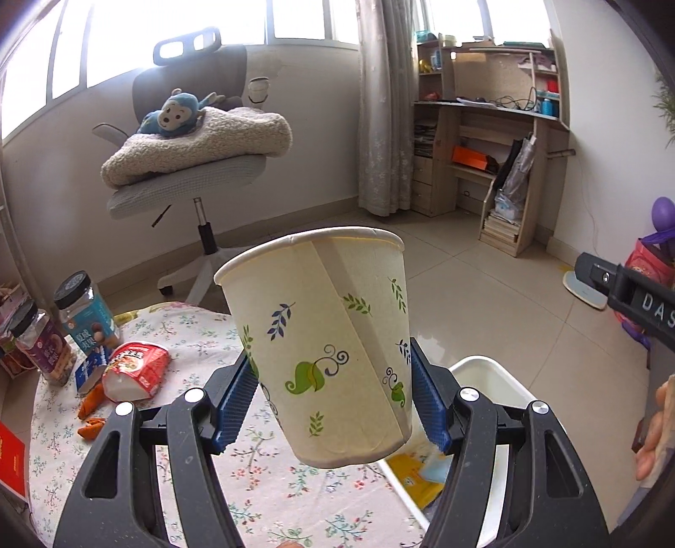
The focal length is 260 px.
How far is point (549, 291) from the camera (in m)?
0.816
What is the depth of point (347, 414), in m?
0.074
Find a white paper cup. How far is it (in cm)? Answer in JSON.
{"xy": [317, 303], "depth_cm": 7.6}
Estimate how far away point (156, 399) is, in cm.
29.6
